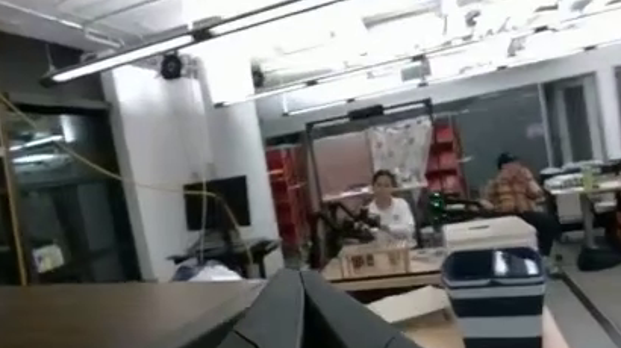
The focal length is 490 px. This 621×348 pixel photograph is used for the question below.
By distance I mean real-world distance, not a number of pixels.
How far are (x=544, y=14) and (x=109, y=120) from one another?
438.8cm

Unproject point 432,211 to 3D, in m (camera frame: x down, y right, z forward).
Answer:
(0.260, 0.822, 3.460)

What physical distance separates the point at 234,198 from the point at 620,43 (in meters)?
4.247

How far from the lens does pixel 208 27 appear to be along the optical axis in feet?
9.848

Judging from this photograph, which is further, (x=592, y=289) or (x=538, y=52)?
(x=538, y=52)

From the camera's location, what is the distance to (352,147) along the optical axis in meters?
4.441

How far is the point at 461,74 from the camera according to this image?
5.264 m

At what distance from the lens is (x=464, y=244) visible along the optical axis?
183.8 centimetres

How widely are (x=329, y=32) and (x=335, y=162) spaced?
5.097ft

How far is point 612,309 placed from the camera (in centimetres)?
369.6

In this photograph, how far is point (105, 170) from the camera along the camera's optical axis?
16.073 ft

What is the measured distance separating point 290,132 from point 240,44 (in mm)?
1071

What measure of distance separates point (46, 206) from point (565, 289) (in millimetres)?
4558

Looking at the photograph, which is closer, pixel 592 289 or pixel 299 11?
pixel 299 11

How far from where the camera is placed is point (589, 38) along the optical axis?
5079 mm

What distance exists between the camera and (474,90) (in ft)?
17.329

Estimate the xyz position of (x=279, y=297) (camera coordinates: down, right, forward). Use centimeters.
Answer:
(2.3, -0.6, 8.8)

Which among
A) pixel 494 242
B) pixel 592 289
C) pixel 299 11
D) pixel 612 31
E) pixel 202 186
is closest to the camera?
pixel 494 242

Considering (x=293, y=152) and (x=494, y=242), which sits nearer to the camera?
(x=494, y=242)

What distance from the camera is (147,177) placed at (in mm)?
5131

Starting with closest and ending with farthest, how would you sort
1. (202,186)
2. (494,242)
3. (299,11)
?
(494,242) → (299,11) → (202,186)

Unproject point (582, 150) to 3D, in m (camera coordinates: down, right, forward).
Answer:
(-0.223, 2.711, 5.272)

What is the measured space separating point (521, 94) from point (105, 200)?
4362mm
